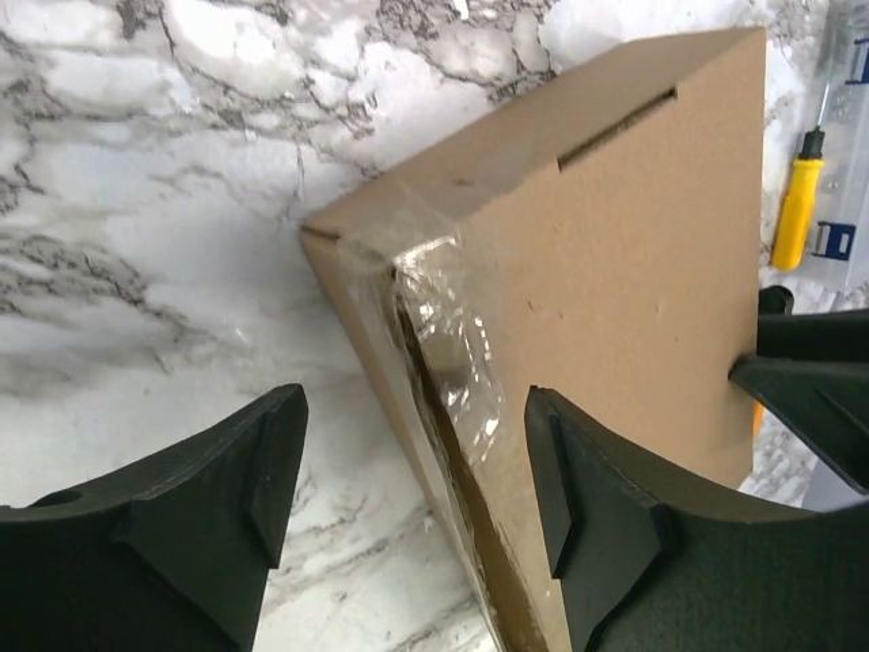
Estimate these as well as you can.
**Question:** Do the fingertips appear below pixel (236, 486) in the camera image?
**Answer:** no

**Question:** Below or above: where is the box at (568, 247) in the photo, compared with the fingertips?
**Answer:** above

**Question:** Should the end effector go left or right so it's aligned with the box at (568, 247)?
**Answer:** right

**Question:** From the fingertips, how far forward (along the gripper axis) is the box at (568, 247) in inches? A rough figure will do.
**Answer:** 2

